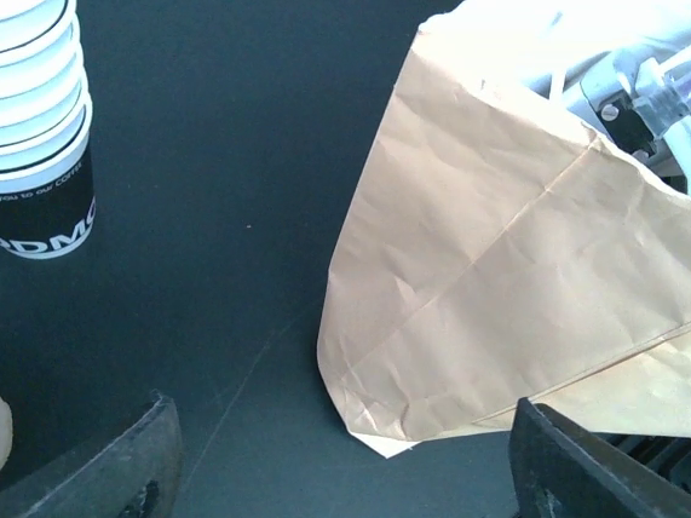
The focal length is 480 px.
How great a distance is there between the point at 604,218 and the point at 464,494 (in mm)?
254

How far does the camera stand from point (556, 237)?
0.15m

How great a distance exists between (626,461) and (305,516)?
0.27 metres

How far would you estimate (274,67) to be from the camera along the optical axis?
461mm

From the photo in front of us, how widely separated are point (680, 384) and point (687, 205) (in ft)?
0.20

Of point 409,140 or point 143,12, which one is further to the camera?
point 143,12

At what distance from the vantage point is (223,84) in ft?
1.41

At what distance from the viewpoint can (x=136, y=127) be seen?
1.245ft

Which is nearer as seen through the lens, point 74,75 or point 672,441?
point 74,75

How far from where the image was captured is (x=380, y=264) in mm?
221

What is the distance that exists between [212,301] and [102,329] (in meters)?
0.07

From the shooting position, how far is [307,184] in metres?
0.41

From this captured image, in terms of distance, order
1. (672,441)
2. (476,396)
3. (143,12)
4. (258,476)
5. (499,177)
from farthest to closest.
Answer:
(143,12) → (672,441) → (258,476) → (476,396) → (499,177)

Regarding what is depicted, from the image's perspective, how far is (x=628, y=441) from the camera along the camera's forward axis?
38.1cm

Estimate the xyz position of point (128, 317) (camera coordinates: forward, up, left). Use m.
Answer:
(0.310, -0.039, 0.143)

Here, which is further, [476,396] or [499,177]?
[476,396]

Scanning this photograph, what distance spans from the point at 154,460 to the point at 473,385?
0.15 meters

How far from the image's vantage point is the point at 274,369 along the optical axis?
1.067ft

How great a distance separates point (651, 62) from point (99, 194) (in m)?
0.34

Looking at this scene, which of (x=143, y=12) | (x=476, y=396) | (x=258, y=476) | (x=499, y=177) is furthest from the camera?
(x=143, y=12)

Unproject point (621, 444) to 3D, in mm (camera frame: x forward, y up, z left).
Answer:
(377, -150, -222)

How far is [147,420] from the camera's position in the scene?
8.0 cm

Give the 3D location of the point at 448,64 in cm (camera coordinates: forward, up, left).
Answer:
(15.6, 6.4, -3.4)
